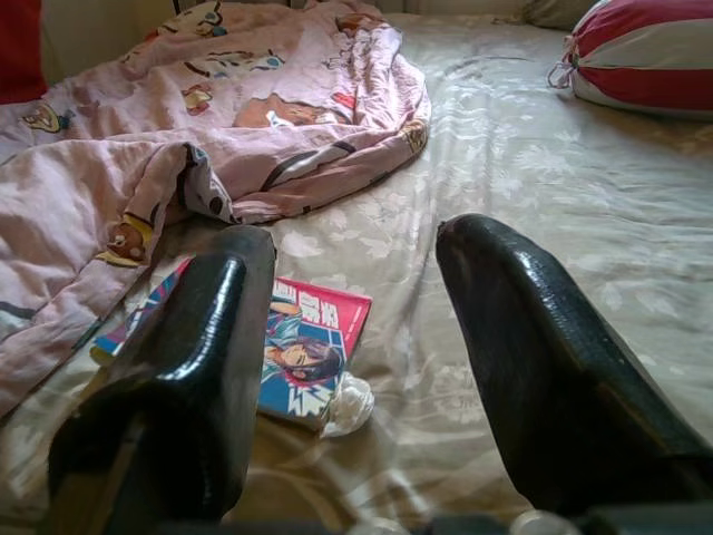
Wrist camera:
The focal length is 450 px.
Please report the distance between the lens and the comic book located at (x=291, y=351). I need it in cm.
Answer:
38.8cm.
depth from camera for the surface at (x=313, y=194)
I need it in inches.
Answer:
22.6in.
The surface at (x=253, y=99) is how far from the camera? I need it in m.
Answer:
0.795m.
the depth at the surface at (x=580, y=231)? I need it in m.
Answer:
0.548m.
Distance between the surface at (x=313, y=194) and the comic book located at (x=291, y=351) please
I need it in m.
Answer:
0.248m.
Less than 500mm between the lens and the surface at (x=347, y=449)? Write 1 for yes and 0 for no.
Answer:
1
